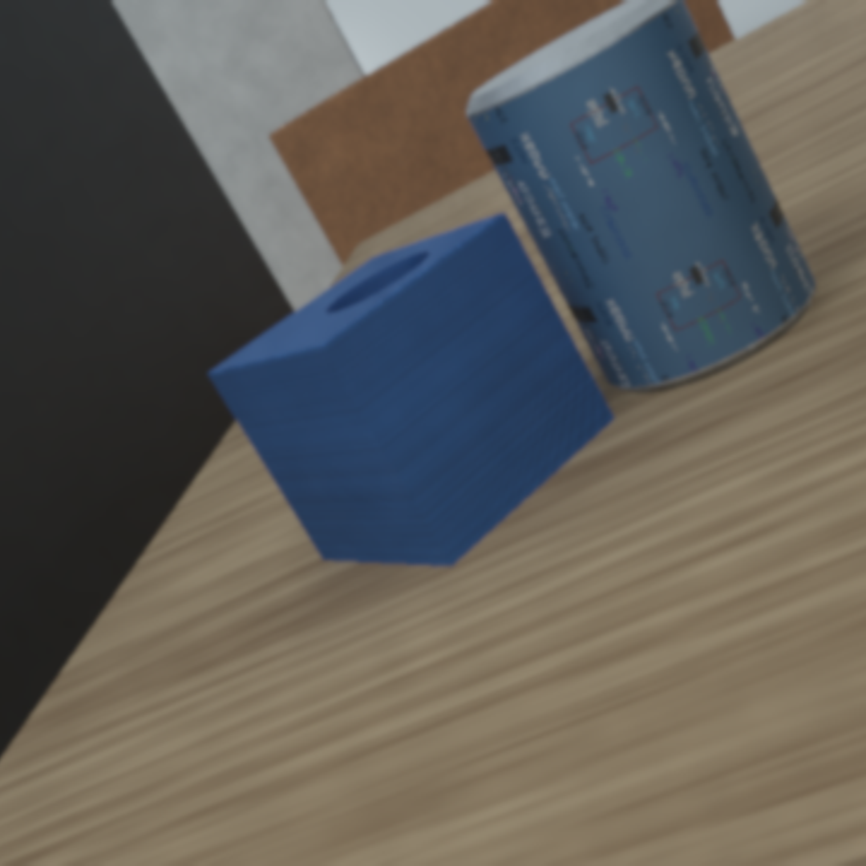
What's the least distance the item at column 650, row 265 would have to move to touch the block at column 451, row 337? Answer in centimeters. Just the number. 1
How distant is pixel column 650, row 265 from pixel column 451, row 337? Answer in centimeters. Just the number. 7
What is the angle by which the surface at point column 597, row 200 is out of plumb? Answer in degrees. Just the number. 0
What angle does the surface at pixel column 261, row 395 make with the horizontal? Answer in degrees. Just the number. 90
